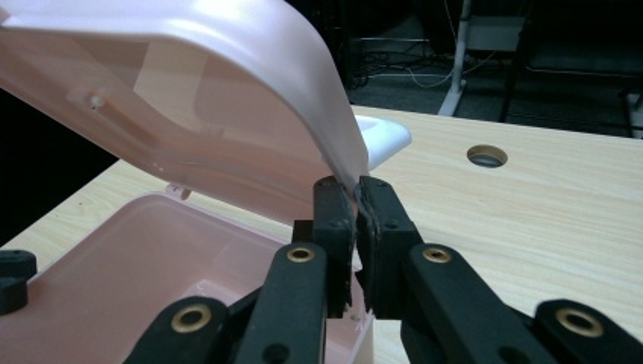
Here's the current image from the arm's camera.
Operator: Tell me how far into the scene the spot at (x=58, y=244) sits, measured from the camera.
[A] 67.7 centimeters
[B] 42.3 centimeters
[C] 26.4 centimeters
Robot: [B] 42.3 centimeters
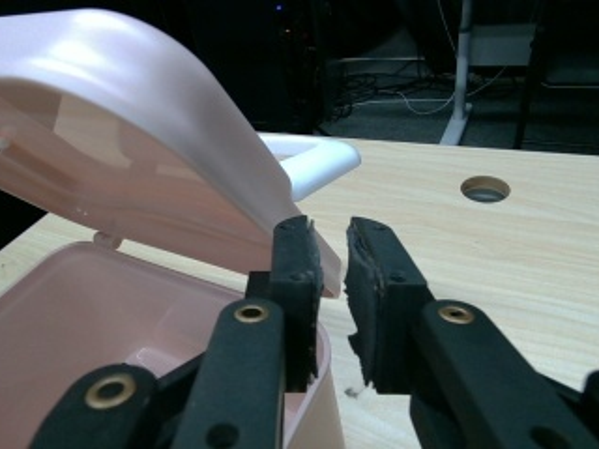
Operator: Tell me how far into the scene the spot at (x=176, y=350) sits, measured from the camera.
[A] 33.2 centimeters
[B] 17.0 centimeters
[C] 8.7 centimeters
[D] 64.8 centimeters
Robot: [A] 33.2 centimeters
